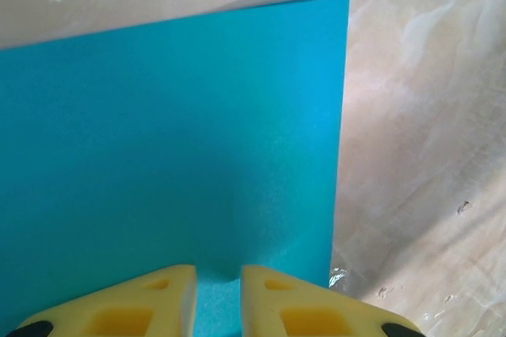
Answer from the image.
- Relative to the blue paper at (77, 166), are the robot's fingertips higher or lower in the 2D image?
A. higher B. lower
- B.
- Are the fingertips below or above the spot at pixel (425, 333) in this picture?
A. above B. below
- A.
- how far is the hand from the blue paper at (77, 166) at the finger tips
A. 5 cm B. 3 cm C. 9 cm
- A.
